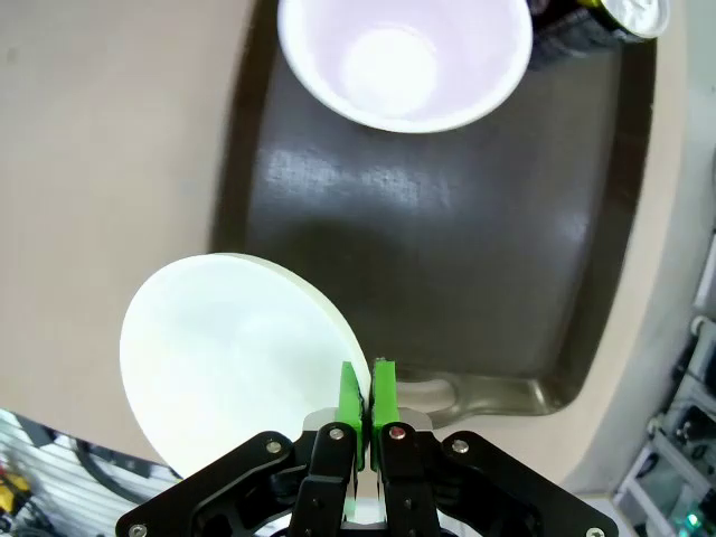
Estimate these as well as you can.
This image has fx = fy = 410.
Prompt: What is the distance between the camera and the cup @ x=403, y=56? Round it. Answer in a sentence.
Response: The cup @ x=403, y=56 lies at roughly 9 in from the camera.

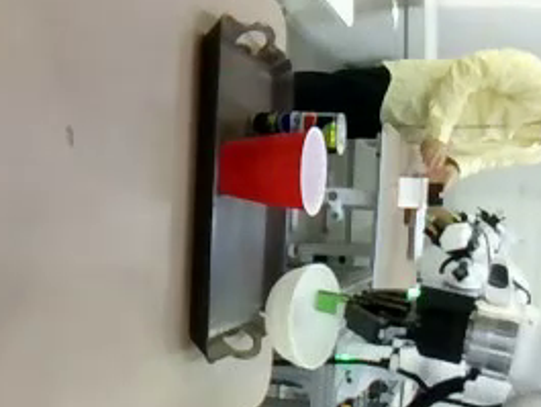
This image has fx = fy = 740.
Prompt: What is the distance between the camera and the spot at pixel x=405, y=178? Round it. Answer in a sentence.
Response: The spot at pixel x=405, y=178 lies at roughly 103 in from the camera.

